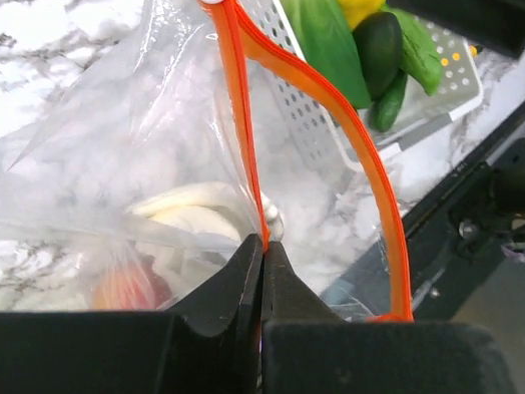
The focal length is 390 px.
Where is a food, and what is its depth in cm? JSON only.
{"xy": [378, 36], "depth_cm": 37.9}
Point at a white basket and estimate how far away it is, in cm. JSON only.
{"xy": [322, 141], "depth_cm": 37.2}
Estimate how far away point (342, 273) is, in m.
0.437
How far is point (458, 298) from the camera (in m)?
0.507
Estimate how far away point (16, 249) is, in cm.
30.8
